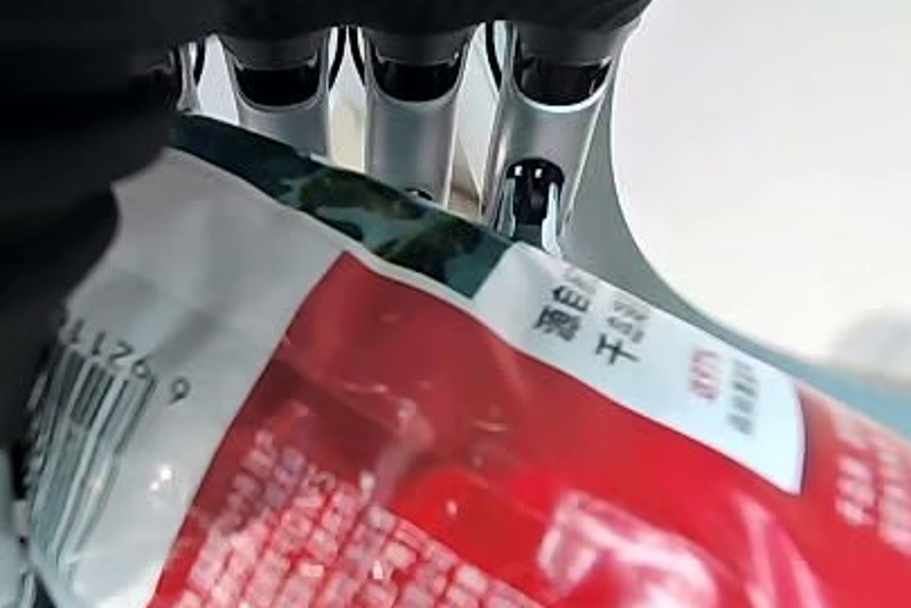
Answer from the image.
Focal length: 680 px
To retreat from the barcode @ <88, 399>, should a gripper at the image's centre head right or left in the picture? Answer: right
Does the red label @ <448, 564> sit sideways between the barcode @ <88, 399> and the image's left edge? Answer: no
